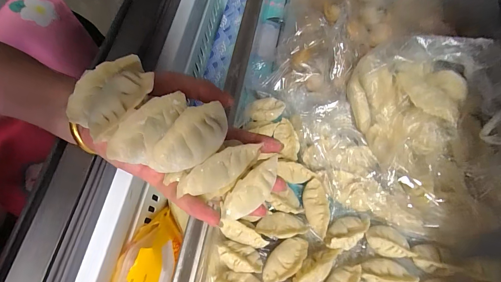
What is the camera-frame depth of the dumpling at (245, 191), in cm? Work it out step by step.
Edges: (221, 216), (277, 168)
True span across the view ≈ 5.6 cm
Apparent span = sqrt((277 - 221)^2 + (216 - 168)^2) = 74 px
Focal length ≈ 290 px
Distance = focal length * true span / apparent span = 290 * 5.6 / 74 = 21.9 cm
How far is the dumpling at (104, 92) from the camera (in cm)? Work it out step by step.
Edges: (138, 56), (75, 124)
True span across the view ≈ 6.5 cm
Apparent span = sqrt((138 - 75)^2 + (124 - 56)^2) = 93 px
Distance = focal length * true span / apparent span = 290 * 6.5 / 93 = 20.3 cm
